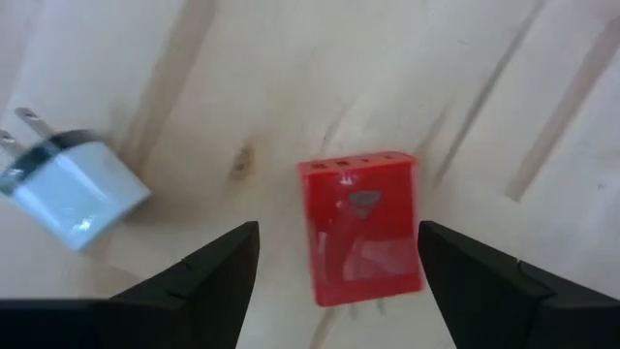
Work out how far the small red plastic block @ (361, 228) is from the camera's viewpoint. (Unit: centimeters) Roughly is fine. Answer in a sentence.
Seen from the camera, the small red plastic block @ (361, 228) lies at a depth of 11 cm.

